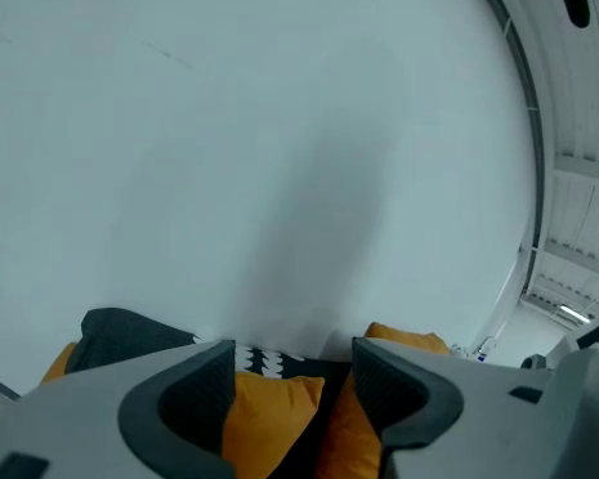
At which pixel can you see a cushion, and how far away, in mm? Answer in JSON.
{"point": [267, 420], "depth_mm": 174}
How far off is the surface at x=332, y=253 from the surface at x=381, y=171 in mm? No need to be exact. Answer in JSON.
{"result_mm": 196}
